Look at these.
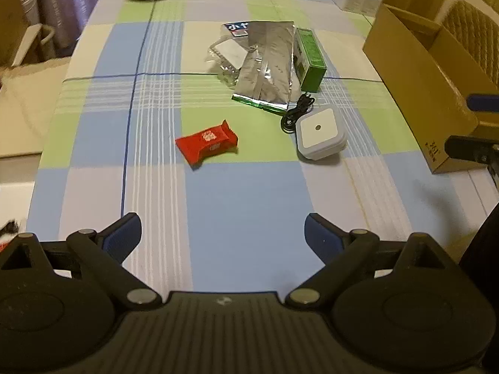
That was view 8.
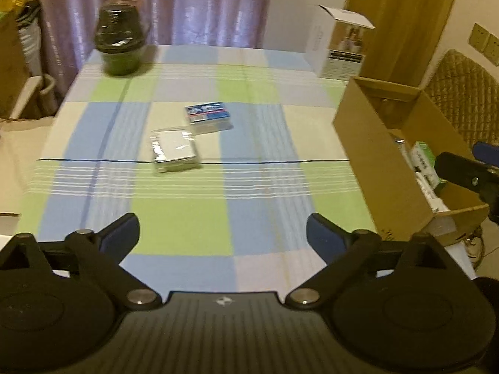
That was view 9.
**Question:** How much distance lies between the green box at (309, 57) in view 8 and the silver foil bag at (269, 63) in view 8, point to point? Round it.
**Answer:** 7 centimeters

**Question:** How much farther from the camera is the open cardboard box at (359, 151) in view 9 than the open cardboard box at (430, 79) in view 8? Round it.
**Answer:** 12 centimeters

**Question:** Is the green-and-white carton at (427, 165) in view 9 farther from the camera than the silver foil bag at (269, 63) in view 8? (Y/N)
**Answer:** Y

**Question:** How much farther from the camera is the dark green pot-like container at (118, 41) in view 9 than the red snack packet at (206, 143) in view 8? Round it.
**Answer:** 23 centimeters

